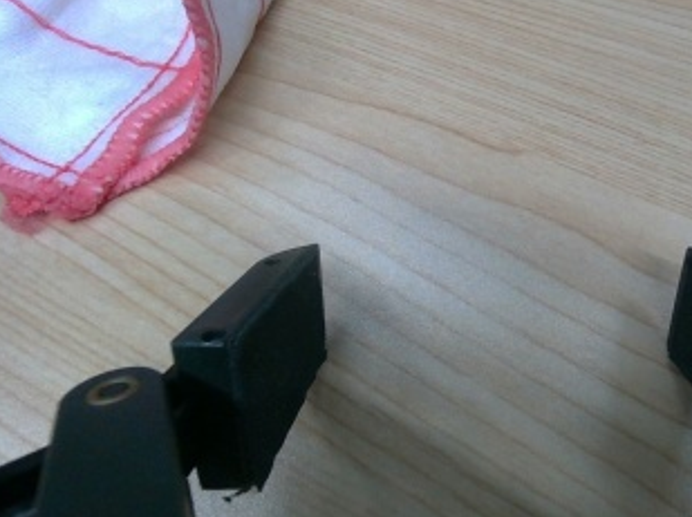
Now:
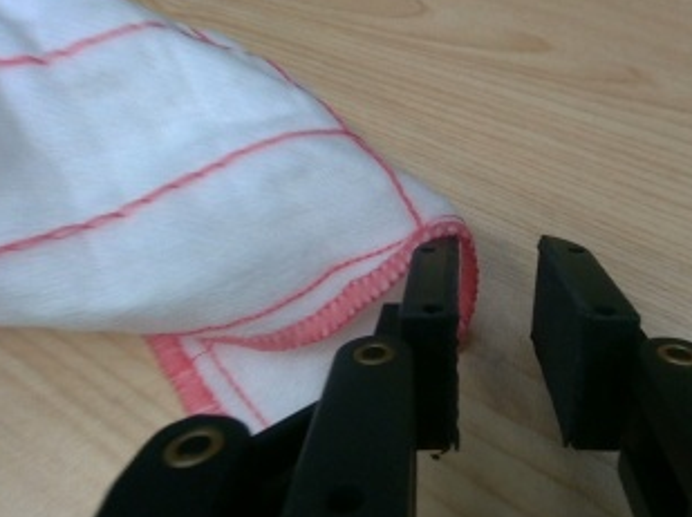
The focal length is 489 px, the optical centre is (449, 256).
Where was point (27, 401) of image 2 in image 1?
[107, 293]
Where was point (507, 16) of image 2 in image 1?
out of view
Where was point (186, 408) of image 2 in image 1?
hidden
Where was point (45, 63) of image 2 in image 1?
out of view
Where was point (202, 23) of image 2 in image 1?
out of view
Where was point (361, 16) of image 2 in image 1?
out of view
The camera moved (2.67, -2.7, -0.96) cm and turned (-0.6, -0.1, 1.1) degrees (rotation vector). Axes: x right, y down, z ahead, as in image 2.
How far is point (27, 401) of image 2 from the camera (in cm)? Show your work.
In image 1: (107, 293)
Lens distortion: small
Without the rotation = (107, 293) rotated by (0.6, 0.1, -1.1) degrees = (109, 294)
Shift in y = 294 - 401 = -107 px
Pixels from centre = 294 - 256 = 38 px
Depth = (focal length · move down - pixels from centre · move ahead) / shift = (489 · (-2.7) - 38 · (-0.96)) / (-107) = (-1320.3 - (-36.48)) / (-107) = -1283.82 / (-107) = 12.0 cm
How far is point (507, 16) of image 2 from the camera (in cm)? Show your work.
In image 1: out of view, so can't triangulate
Estimated depth ≈ 18.3 cm
